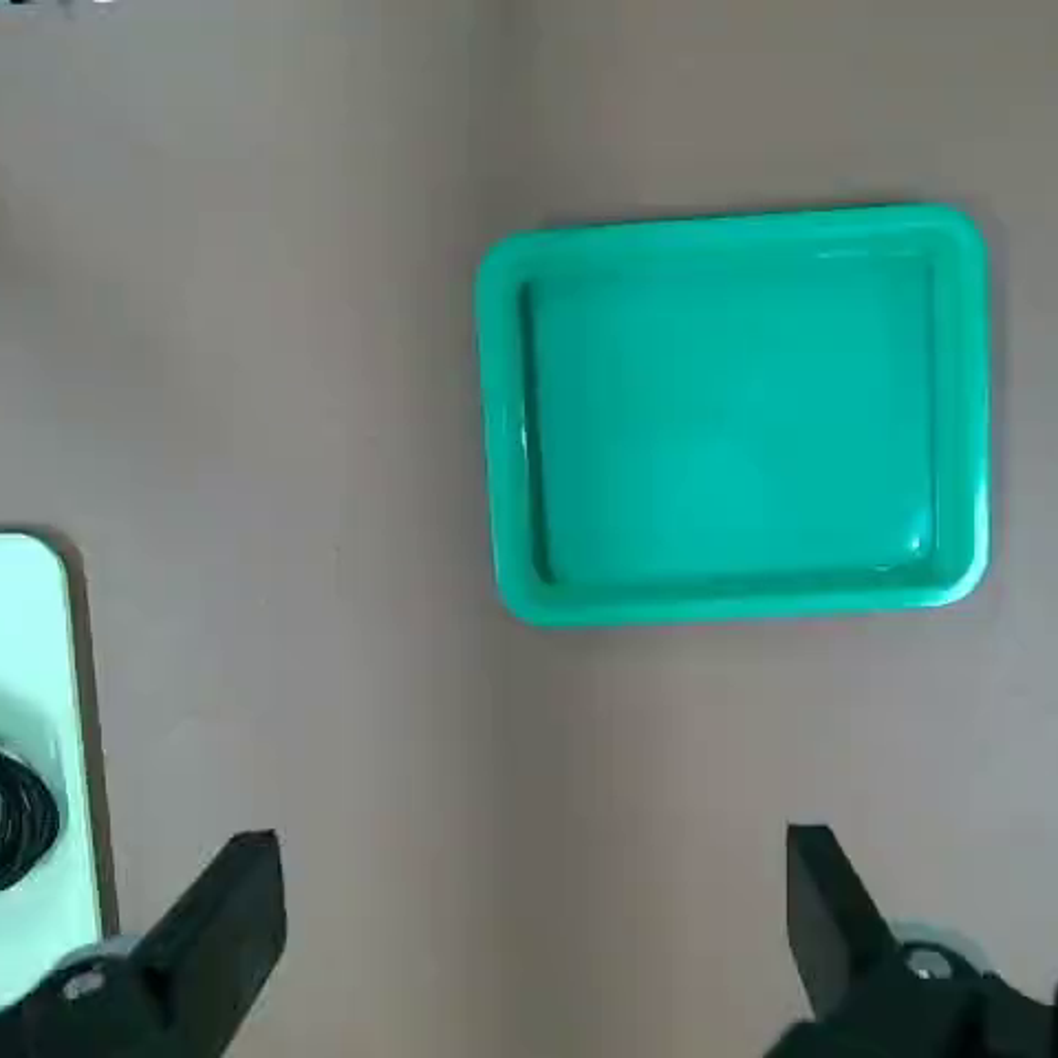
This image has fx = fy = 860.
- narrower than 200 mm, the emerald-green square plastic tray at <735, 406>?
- Nope
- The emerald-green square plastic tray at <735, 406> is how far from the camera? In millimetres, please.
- Approx. 594 mm
